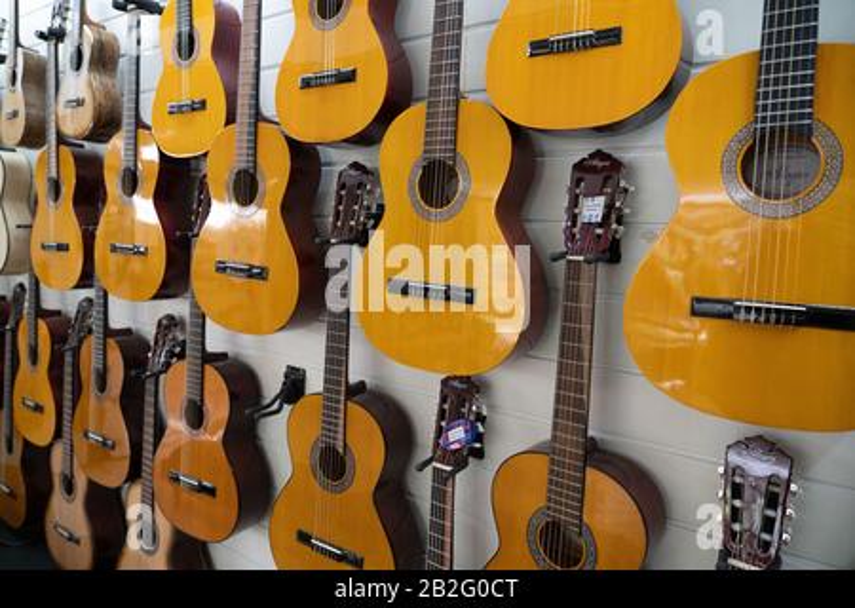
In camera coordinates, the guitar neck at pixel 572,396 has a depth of 1.3 m.
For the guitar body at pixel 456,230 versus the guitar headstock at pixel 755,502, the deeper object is the guitar body.
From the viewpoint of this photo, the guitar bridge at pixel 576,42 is 1.2 m away.
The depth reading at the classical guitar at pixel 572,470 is 1.3 m.
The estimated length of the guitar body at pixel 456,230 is 0.4 m.
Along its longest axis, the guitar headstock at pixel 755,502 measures 0.2 m.
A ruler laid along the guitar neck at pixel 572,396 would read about 0.4 m.
